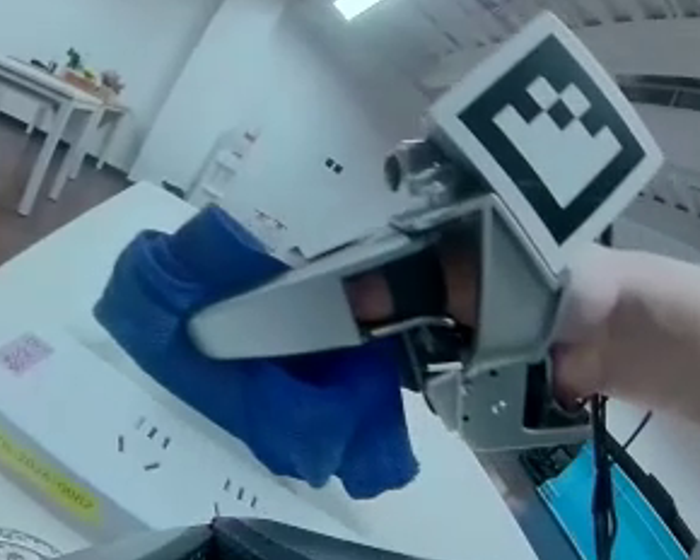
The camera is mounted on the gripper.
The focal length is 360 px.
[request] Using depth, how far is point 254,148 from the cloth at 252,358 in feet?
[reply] Just about 12.3 feet.
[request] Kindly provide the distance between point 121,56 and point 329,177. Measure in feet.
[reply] I get 7.9 feet.
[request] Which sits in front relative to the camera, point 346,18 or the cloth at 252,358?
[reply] The cloth at 252,358, I think.
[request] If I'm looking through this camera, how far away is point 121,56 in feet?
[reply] Estimated at 9.1 feet.
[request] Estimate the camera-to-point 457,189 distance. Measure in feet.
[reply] Point 457,189 sits about 0.4 feet away.
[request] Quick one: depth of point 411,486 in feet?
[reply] 1.1 feet or so.
